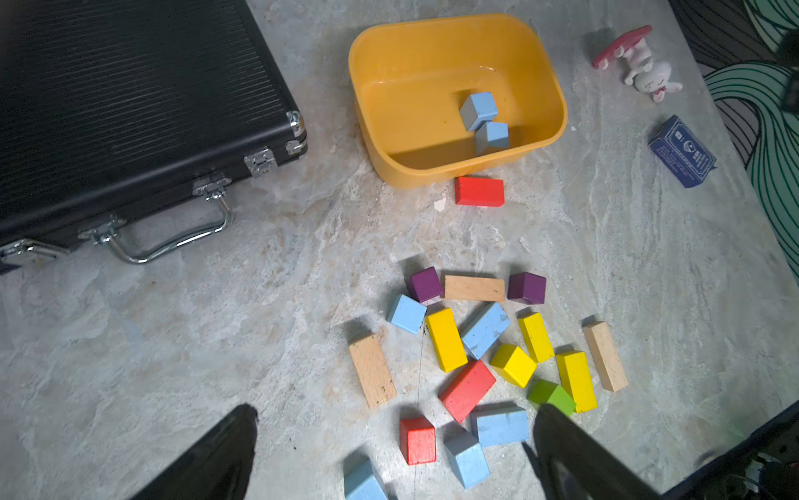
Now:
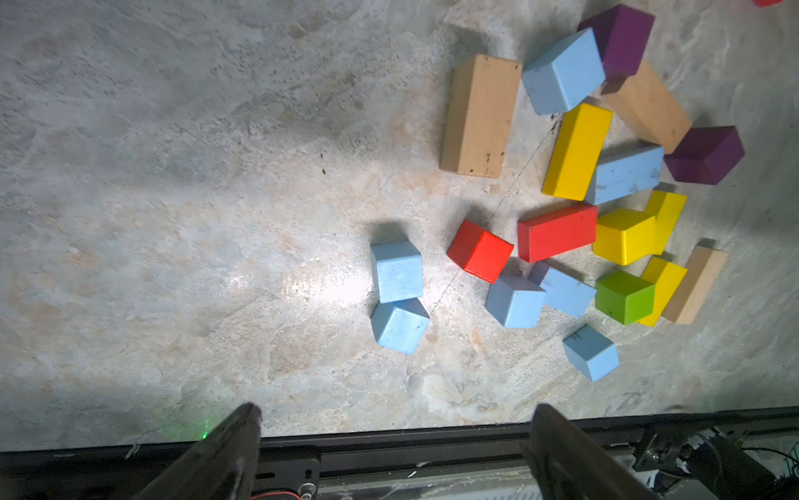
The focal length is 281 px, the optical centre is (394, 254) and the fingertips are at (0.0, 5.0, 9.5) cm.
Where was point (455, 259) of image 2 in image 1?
[404, 455]
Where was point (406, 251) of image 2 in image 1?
[364, 475]
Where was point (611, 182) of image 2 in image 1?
[478, 340]
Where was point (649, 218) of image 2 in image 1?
[517, 347]
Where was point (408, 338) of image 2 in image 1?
out of view
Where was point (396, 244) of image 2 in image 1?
[357, 471]
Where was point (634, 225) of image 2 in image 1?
[510, 358]
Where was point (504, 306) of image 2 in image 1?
[458, 471]
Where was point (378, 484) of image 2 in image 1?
out of view
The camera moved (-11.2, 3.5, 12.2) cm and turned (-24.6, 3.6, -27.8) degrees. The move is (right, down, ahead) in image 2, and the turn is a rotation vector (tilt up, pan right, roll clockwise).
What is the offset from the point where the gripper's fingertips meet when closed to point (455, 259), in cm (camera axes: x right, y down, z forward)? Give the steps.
Match in image 1: (404, 455)
Lens distortion: small
Without the rotation = (404, 455) rotated by (24.6, -3.6, 27.8) degrees = (333, 295)
Parallax in x = 333 - 455 = -122 px
Pixels from centre = 333 - 394 = -61 px
Depth = (focal length · move right - pixels from centre · move ahead) / parallax = (281 · (-11.2) - (-61) · 12.2) / (-122) = (-3147.2 - (-744.2)) / (-122) = -2403 / (-122) = 19.7 cm
Right of the camera = (x - centre x) · depth / focal length = (455 - 394) · 19.7 / 281 = 4.3 cm
Down from the camera = (y - centre y) · depth / focal length = (259 - 254) · 19.7 / 281 = 0.4 cm
From the fingertips = (right, down, depth) - fingertips = (4.3, 0.4, 19.7) - (0.0, 5.0, 9.5) = (4.3, -4.6, 10.2) cm
Would closing now pinch that exact spot? no
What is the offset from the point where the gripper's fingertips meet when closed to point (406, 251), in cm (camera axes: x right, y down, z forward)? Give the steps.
Match in image 1: (364, 475)
Lens distortion: small
Without the rotation = (364, 475) rotated by (24.6, -3.6, 27.8) degrees = (296, 293)
Parallax in x = 296 - 406 = -110 px
Pixels from centre = 296 - 394 = -98 px
Depth = (focal length · move right - pixels from centre · move ahead) / parallax = (281 · (-11.2) - (-98) · 12.2) / (-110) = (-3147.2 - (-1195.6)) / (-110) = -1951.6 / (-110) = 17.7 cm
Right of the camera = (x - centre x) · depth / focal length = (406 - 394) · 17.7 / 281 = 0.8 cm
Down from the camera = (y - centre y) · depth / focal length = (251 - 254) · 17.7 / 281 = -0.2 cm
From the fingertips = (right, down, depth) - fingertips = (0.8, -0.2, 17.7) - (0.0, 5.0, 9.5) = (0.8, -5.2, 8.2) cm
Would closing now pinch that exact spot? no
